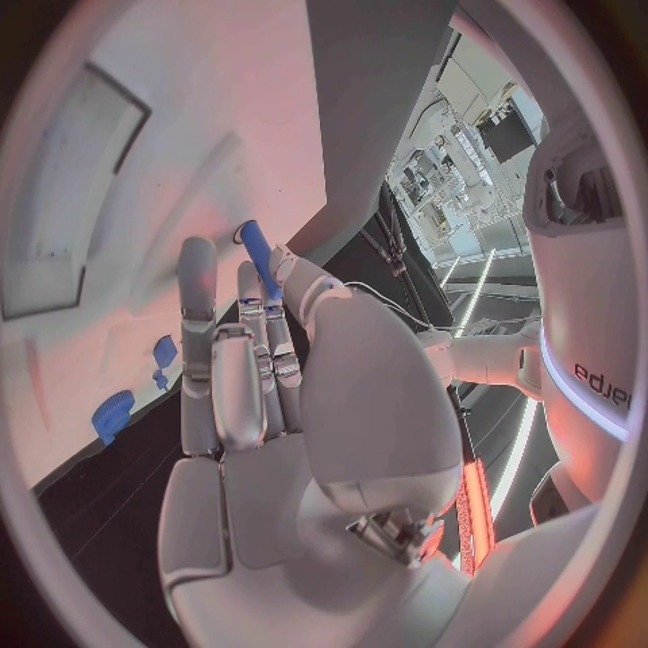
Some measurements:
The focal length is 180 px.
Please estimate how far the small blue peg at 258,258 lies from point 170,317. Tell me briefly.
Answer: approx 9.4 cm
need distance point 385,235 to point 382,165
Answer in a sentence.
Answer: They're about 44.9 cm apart.
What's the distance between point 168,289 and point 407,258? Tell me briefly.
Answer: Looks like 150.5 cm.
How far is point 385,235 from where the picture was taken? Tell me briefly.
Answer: 65.1 cm.
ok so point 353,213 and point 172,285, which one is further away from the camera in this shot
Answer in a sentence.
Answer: Point 353,213 is the farther one.
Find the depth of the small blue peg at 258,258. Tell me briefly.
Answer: Roughly 12.2 cm from the viewpoint.
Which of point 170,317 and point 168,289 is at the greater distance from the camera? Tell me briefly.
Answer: Point 170,317, I'd say.
